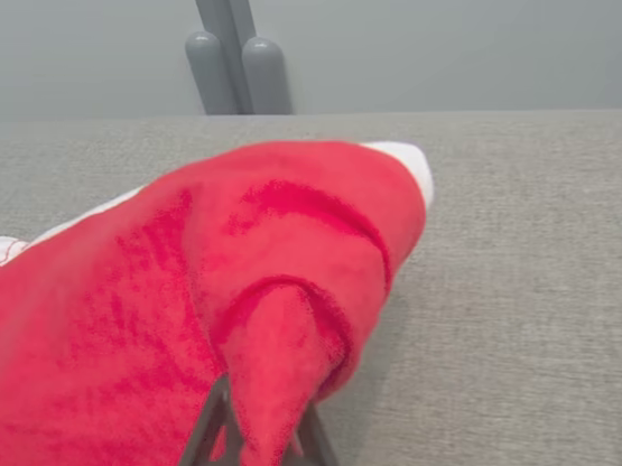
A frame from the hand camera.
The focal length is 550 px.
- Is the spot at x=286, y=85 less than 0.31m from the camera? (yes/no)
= no
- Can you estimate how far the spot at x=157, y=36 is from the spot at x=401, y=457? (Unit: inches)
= 22.3
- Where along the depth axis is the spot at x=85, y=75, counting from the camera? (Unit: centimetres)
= 66.7
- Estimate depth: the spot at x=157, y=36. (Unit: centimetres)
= 61.5
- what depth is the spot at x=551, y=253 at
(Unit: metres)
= 0.206
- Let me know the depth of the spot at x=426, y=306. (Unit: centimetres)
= 19.3
